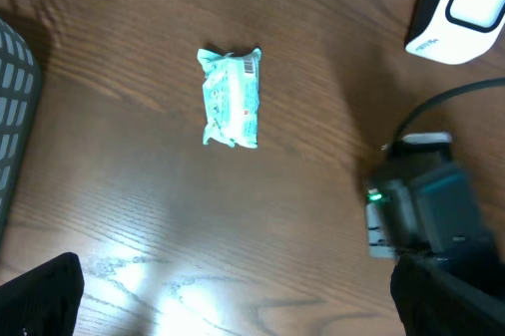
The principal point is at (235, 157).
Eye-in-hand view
Compute the offset of the white barcode scanner from the fingertips (where they meet when closed) in the camera frame, x right, y down, z forward, in centimeters.
(26.9, -21.0, 27.6)

What move, in centimeters along the camera axes (x right, y down, z forward), would bring the gripper's fingertips exactly to the teal snack packet?
(-0.2, -13.1, 28.9)

